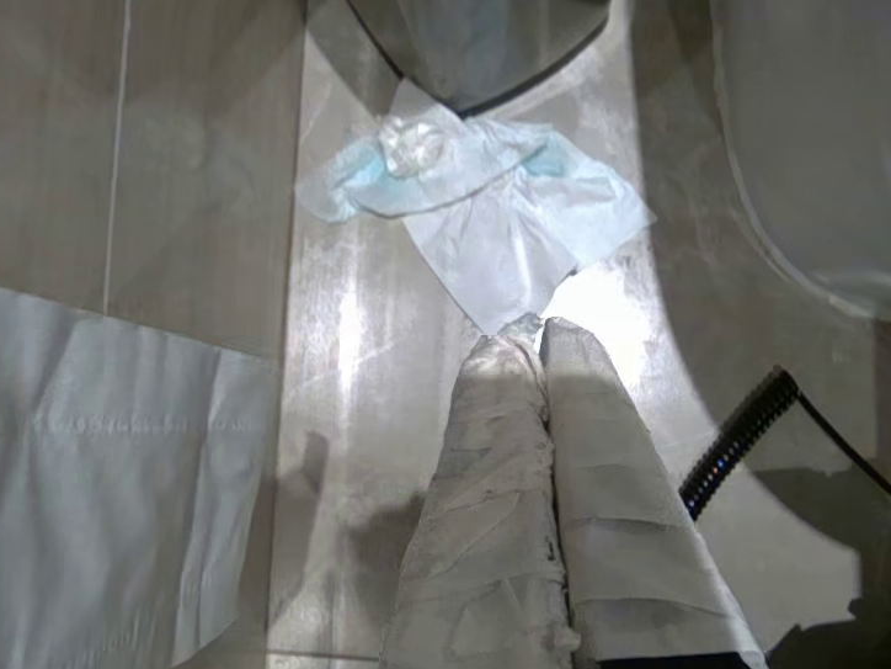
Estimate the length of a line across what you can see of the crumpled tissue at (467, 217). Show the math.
True span ≈ 14.1 cm
Opposite edges: (432, 269), (532, 124)
Span in the image = √((532 − 432)² + (269 − 124)²) = 176 px
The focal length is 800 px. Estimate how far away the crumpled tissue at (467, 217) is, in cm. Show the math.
Distance from the camera = focal length × true span / span in the image = 800 × 14.1 / 176 = 64.1 cm
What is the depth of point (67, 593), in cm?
17.4
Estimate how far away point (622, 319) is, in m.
0.633
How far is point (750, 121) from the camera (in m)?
0.592
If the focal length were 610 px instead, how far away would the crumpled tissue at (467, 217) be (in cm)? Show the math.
Distance from the camera = focal length × true span / span in the image = 610 × 14.1 / 176 = 48.9 cm
